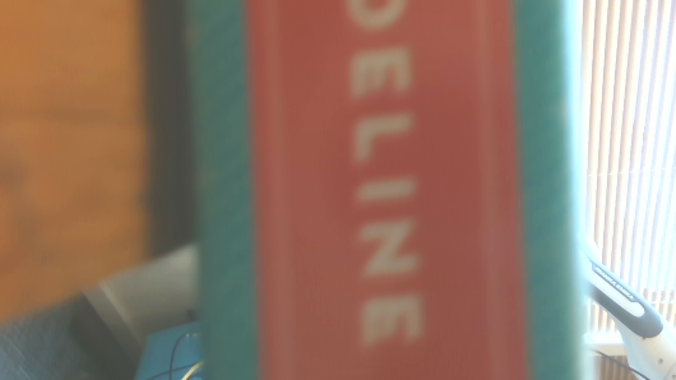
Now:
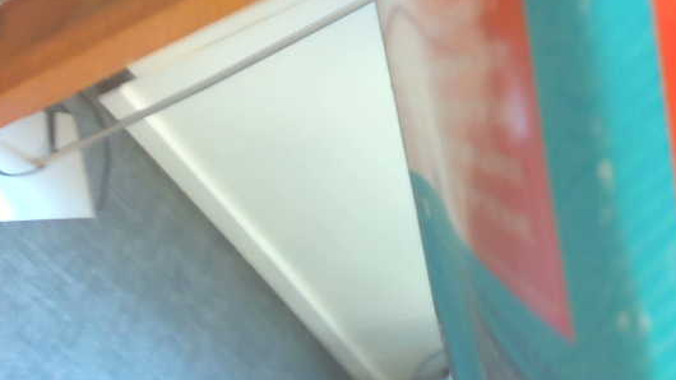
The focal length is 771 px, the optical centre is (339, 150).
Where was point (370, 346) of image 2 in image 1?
[119, 281]
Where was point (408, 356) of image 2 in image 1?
[156, 296]
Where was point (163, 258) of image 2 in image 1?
out of view
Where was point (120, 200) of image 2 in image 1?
out of view
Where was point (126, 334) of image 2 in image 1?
out of view
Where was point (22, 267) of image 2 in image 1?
out of view
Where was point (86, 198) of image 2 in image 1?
out of view
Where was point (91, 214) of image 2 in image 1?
out of view
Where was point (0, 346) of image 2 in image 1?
out of view
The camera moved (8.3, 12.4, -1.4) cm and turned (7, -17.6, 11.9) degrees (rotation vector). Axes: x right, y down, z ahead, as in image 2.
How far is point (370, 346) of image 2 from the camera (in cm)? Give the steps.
Same point in image 1: (119, 281)
Lens distortion: small
Corrected for the turn = (119, 281) rotated by (-7, 17.6, -11.9) degrees = (398, 393)
Parallax in y = 393 - 346 = 47 px
Pixels from centre = 393 - 150 = 243 px
Depth = (focal length × move down - pixels from centre × move ahead) / parallax = (771 × 12.4 - 243 × (-1.4)) / 47 = (9560.4 - (-340.2)) / 47 = 9900.6 / 47 = 210.7 cm
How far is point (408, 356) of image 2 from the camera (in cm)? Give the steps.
Same point in image 1: (156, 296)
Lens distortion: small
Corrected for the turn = (156, 296) rotated by (-7, 17.6, -11.9) degrees = (437, 403)
Parallax in y = 403 - 356 = 47 px
Pixels from centre = 403 - 150 = 253 px
Depth = (focal length × move down - pixels from centre × move ahead) / parallax = (771 × 12.4 - 253 × (-1.4)) / 47 = (9560.4 - (-354.2)) / 47 = 9914.6 / 47 = 210.9 cm
